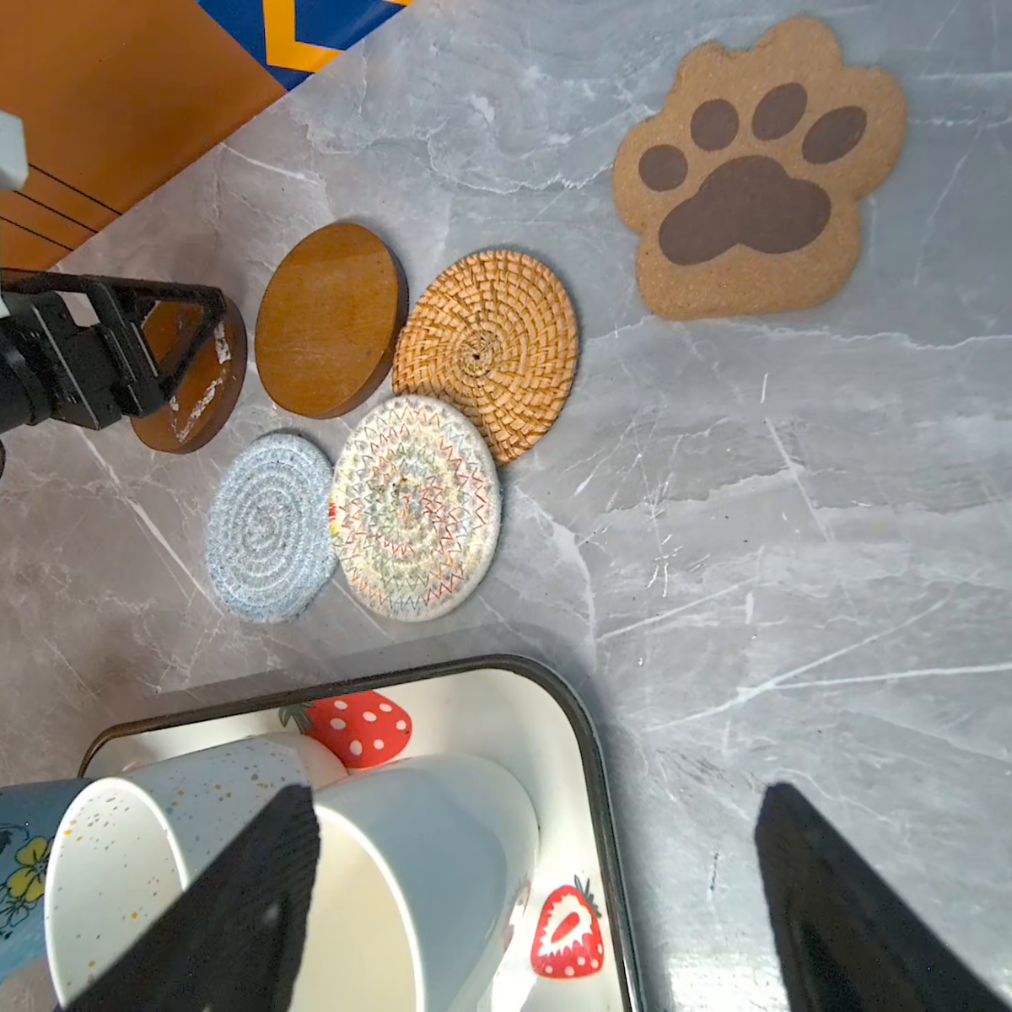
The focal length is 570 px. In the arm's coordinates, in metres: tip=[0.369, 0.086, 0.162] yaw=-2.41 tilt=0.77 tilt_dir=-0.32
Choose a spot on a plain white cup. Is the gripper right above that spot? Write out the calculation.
Plain white cup: at (426, 824)
Spot straight below the gripper: (700, 687)
Offset right in the image: about -0.071 m
Offset up in the image: about -0.031 m
Image right, in the arm's axes = (cos(yaw), sin(yaw)) = (cos(-2.41), sin(-2.41)) = (-0.744, -0.668)
Image up, in the arm's axes = (-sin(yaw), cos(yaw)) = (0.668, -0.744)
Move = offset right * image right + offset up * image up = -0.071 * (-0.744, -0.668) + (-0.031) * (0.668, -0.744) = (0.032, 0.070) m
Target = tip + move = (0.369, 0.086) + (0.032, 0.070) = (0.401, 0.156) m
Distance to move = sqrt(0.032^2 + 0.070^2) = 0.077 m
Lined up (within 0.02 m)? 0.077 >= 0.02, so no
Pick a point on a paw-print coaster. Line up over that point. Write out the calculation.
Paw-print coaster: at (746, 174)
Spot straight below the gripper: (700, 687)
Offset right in the image: about 0.032 m
Offset up in the image: about 0.199 m
Image right, in the arm's axes = (cos(yaw), sin(yaw)) = (cos(-2.41), sin(-2.41)) = (-0.744, -0.668)
Image up, in the arm's axes = (-sin(yaw), cos(yaw)) = (0.668, -0.744)
Move = offset right * image right + offset up * image up = 0.032 * (-0.744, -0.668) + 0.199 * (0.668, -0.744) = (0.109, -0.169) m
Target = tip + move = (0.369, 0.086) + (0.109, -0.169) = (0.478, -0.083) m
Distance to move = sqrt(0.109^2 + (-0.169)^2) = 0.201 m
Lined up to begin with (within 0.02 m)? 0.201 >= 0.02, so no
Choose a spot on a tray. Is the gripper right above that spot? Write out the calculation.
Tray: at (493, 707)
Spot straight below the gripper: (700, 687)
Offset right in the image: about -0.091 m
Offset up in the image: about -0.011 m
Image right, in the arm's axes = (cos(yaw), sin(yaw)) = (cos(-2.41), sin(-2.41)) = (-0.744, -0.668)
Image up, in the arm's axes = (-sin(yaw), cos(yaw)) = (0.668, -0.744)
Move = offset right * image right + offset up * image up = -0.091 * (-0.744, -0.668) + (-0.011) * (0.668, -0.744) = (0.060, 0.069) m
Target = tip + move = (0.369, 0.086) + (0.060, 0.069) = (0.429, 0.155) m
Distance to move = sqrt(0.060^2 + 0.069^2) = 0.091 m
Lined up (within 0.02 m)? 0.091 >= 0.02, so no
